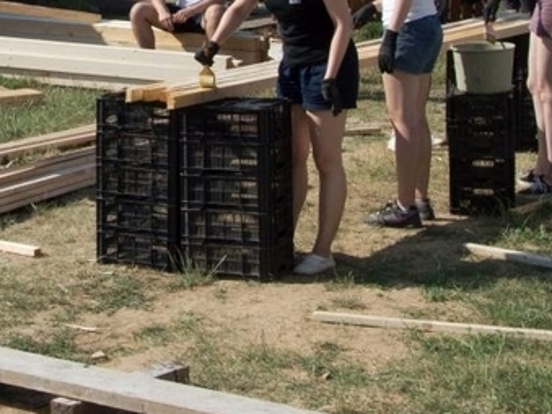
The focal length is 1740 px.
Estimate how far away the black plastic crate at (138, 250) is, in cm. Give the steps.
Opposite edges: (96, 244), (179, 254)
Actual size ~ 36.8 cm
Size in the image = sqrt((179 - 96)**2 + (254 - 244)**2) = 84 px
Distance = focal length * actual size / size in the image = 1740 * 36.8 / 84 = 762.3 cm
